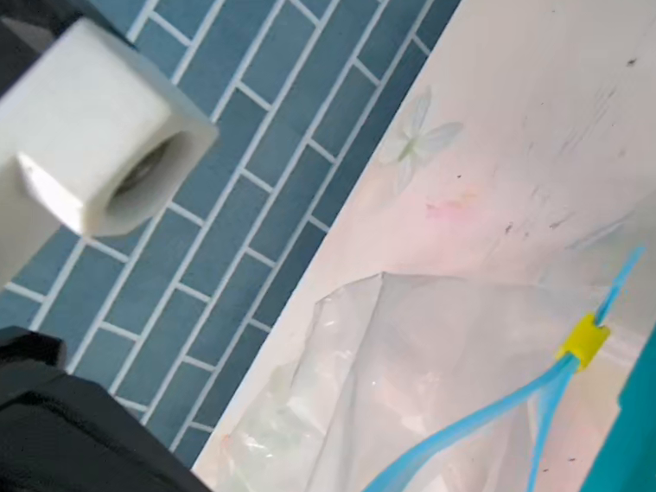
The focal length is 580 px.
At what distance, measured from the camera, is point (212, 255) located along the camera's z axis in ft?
2.164

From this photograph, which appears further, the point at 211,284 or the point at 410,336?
the point at 211,284

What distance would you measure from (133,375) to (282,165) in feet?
0.826

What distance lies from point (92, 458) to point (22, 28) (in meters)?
0.074

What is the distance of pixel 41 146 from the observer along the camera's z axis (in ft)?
0.385

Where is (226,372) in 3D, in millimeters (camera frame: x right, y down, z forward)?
(-107, 136, 689)

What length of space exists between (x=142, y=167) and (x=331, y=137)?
55.8 centimetres

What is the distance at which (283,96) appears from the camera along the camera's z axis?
0.656 m

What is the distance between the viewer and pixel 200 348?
26.48 inches

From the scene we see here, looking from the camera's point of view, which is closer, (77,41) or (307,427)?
(77,41)

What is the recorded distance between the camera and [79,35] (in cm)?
11.9

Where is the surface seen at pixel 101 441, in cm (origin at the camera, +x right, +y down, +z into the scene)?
(-4.7, 4.1, 13.9)

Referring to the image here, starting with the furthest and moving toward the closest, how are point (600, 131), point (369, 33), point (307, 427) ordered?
1. point (369, 33)
2. point (307, 427)
3. point (600, 131)

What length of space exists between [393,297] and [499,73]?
8.17 inches

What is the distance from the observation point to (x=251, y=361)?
0.697 m

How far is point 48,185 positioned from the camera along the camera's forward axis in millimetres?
119

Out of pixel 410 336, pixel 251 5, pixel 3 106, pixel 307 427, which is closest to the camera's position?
pixel 3 106

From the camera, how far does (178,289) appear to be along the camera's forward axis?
0.653m

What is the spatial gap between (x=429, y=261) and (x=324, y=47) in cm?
27.9

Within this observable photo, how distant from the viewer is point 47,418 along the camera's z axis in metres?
0.133

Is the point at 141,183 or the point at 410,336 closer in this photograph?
the point at 141,183

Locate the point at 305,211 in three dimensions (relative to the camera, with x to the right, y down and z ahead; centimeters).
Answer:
(-1.7, -3.0, 68.8)

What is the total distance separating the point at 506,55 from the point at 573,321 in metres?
0.277
